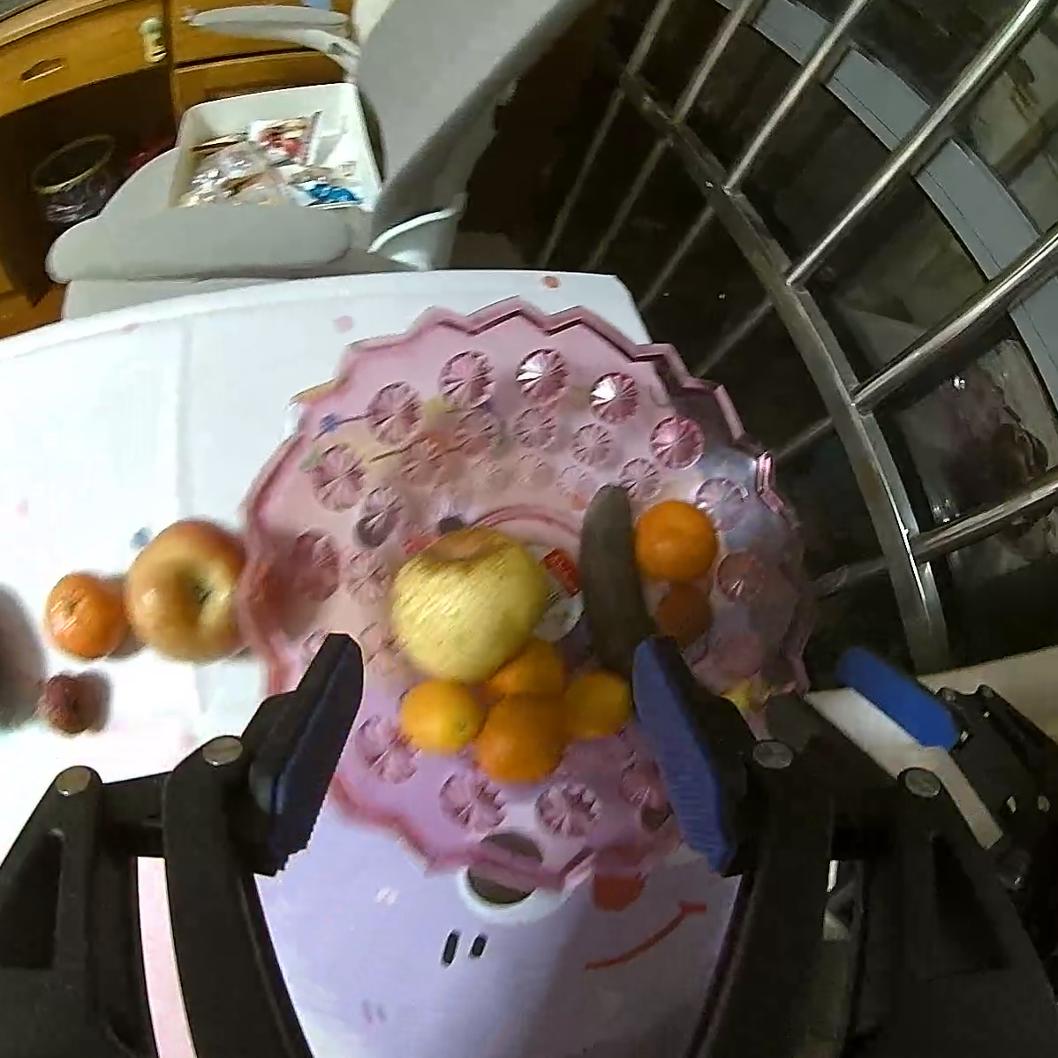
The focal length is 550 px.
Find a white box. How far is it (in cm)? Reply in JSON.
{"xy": [340, 135], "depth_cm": 63.6}
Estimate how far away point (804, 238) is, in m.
0.353
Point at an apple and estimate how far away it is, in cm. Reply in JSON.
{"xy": [183, 581], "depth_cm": 19.9}
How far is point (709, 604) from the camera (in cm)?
26.6
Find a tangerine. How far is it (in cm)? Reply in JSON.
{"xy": [673, 541], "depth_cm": 26.6}
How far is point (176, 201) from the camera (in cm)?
46.9
